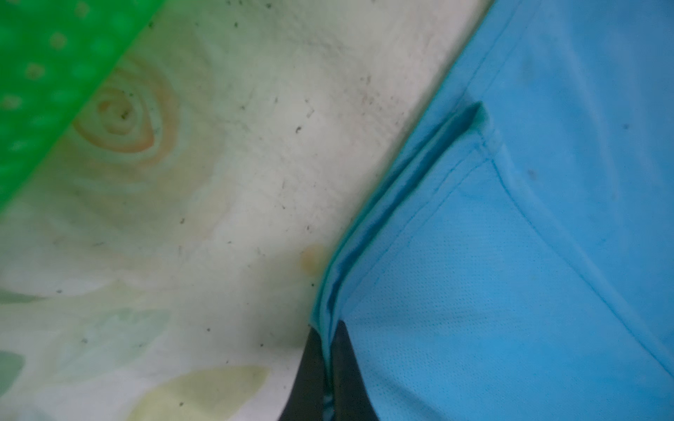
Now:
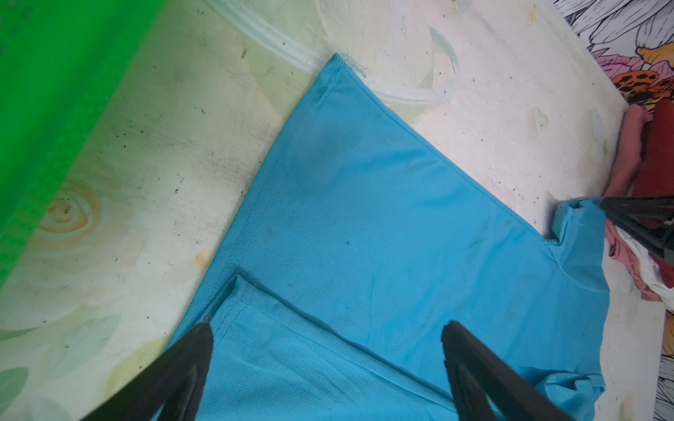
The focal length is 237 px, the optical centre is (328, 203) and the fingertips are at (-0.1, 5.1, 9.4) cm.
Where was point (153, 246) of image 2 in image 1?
[242, 215]
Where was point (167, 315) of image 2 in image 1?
[237, 336]
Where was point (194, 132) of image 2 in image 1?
[350, 31]
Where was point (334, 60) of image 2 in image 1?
out of view
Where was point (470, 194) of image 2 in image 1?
out of view
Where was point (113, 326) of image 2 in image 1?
[156, 328]
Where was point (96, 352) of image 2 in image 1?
[124, 361]
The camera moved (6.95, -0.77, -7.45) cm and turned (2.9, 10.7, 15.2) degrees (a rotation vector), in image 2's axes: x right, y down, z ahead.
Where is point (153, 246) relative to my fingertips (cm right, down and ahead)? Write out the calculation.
Match in image 1: (242, 215)
Lens distortion: small
Corrected for the turn = (242, 215) rotated by (-2.9, -10.7, -15.2) degrees = (196, 259)
Parallax in x = 196 - 153 = 43 px
Pixels from centre = 196 - 328 = -132 px
Depth = (focal length × move right - pixels from centre × move ahead) / parallax = (237 × 6.95 - (-132) × (-7.45)) / 43 = (1647.15 - 983.4) / 43 = 663.75 / 43 = 15.4 cm
Right of the camera = (x - centre x) × depth / focal length = (153 - 328) × 15.4 / 237 = -11.4 cm
Down from the camera = (y - centre y) × depth / focal length = (246 - 203) × 15.4 / 237 = 2.8 cm
Offset = (right, down, depth) - fingertips = (-11.4, 2.8, 15.4) - (-0.1, 5.1, 9.4) = (-11.3, -2.3, 6.0) cm
Between the fingers? no
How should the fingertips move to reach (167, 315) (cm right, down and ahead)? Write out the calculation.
Match in image 1: (237, 336)
Lens distortion: small
Corrected for the turn = (237, 336) rotated by (-2.9, -10.7, -15.2) degrees = (224, 392)
Parallax in y = 392 - 315 = 77 px
Pixels from centre = 392 - 203 = 189 px
Depth = (focal length × move down - pixels from centre × move ahead) / parallax = (237 × (-0.77) - 189 × (-7.45)) / 77 = (-182.49 - (-1408.05)) / 77 = 1225.56 / 77 = 15.9 cm
Right of the camera ≈ -10.8 cm
Down from the camera ≈ 7.1 cm
Offset = (right, down, depth) - fingertips = (-10.8, 7.1, 15.9) - (-0.1, 5.1, 9.4) = (-10.7, 2.0, 6.5) cm
Between the fingers? no
